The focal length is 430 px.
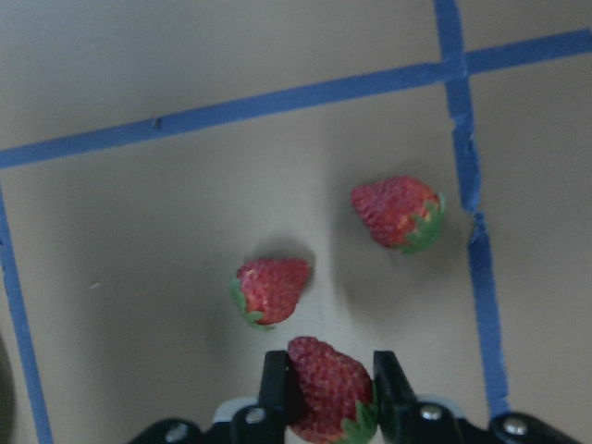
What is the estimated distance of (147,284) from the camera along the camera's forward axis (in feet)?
0.714

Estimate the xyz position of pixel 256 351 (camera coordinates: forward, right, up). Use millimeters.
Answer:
(212, -20, -63)

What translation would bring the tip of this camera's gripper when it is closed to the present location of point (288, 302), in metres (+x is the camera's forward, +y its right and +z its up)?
(0.023, -0.016, 0.024)

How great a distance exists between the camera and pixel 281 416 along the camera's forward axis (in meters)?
0.118

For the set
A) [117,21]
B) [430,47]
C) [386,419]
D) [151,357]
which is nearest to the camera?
[386,419]

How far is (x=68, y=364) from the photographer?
0.232 meters

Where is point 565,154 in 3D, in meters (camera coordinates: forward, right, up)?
(0.177, 0.111, 0.028)

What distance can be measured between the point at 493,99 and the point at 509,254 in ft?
0.218

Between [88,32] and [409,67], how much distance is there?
152 millimetres

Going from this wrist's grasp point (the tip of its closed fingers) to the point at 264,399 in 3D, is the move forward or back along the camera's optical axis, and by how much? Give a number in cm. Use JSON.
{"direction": "back", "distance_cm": 3.7}

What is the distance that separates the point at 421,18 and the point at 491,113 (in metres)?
0.050

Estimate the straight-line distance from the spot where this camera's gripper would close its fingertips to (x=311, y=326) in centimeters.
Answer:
4.6

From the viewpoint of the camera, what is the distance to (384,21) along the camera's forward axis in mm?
183

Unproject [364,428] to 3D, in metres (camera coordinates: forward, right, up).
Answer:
(0.134, 0.021, -0.064)

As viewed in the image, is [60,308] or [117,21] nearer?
[117,21]

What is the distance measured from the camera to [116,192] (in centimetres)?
21.4

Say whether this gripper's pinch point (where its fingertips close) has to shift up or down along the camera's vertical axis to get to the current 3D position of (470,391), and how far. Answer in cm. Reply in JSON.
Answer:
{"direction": "down", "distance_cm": 2.0}

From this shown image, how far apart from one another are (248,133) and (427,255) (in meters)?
0.099

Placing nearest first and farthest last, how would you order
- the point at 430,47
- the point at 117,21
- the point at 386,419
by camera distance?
the point at 386,419
the point at 430,47
the point at 117,21

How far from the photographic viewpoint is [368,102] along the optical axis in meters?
0.188

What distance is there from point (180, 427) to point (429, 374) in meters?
0.131

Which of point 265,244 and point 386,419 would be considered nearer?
point 386,419

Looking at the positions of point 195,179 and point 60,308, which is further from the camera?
point 60,308

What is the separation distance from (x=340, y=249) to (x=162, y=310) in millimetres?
96

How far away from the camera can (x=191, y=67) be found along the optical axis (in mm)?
199

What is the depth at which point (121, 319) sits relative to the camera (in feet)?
0.731

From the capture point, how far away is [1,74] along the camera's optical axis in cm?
21.6
